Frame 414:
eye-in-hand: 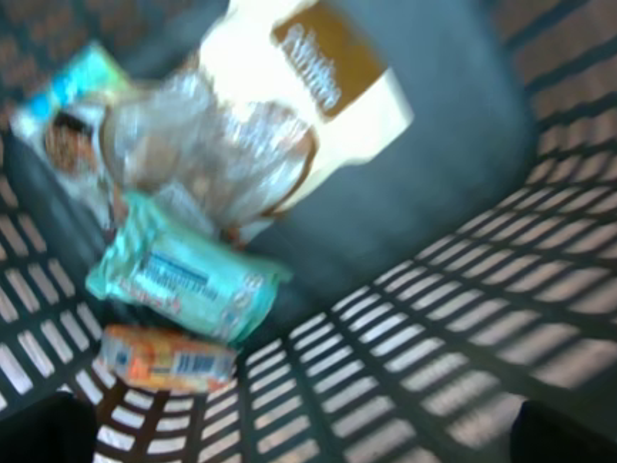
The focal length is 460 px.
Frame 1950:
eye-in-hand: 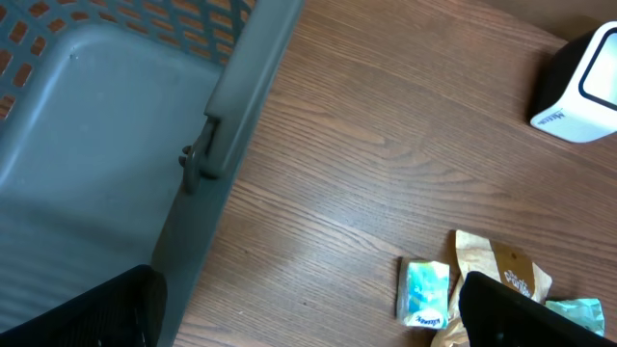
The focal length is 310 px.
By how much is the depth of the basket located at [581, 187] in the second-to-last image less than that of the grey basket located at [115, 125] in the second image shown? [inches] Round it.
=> 2 in
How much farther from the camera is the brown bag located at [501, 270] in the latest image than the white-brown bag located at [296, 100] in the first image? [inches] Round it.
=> 2 in
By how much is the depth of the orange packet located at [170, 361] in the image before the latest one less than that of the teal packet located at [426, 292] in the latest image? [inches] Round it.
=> 2 in
